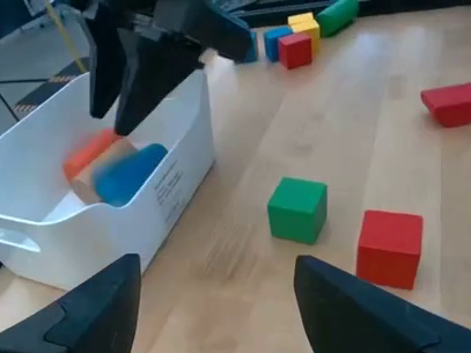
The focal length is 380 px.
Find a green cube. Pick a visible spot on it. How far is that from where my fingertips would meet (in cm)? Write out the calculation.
Where the fingertips would meet: pixel (219, 277), depth: about 11.0 cm
Green cube: pixel (296, 208), depth: about 23.1 cm
Forward = object depth - fingertip depth = 23.1 - 11.0 = 12.1 cm
Right of the fingertips: about 5.9 cm
Down from the fingertips: about -2.1 cm
Straight-line distance = sqrt(forward^2 + right^2 + down^2) = sqrt(12.1^2 + 5.9^2 + (-2.1)^2) = 13.6 cm
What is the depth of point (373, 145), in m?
0.304
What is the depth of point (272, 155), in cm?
32.7
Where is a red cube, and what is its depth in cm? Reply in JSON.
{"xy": [389, 245], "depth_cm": 19.4}
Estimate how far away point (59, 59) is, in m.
3.719
